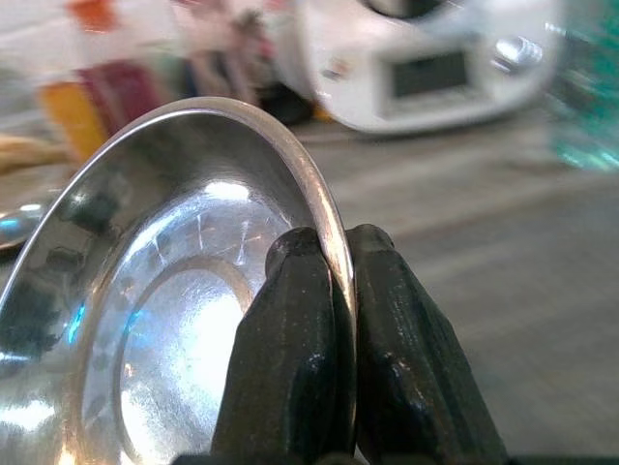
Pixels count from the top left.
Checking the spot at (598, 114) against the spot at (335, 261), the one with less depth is the spot at (335, 261).
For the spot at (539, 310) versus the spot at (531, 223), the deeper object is the spot at (531, 223).
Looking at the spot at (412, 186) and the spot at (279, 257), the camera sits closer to the spot at (279, 257).
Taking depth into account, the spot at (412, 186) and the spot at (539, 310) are 17.6 cm apart.
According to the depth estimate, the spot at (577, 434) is 15.9 cm from the camera.
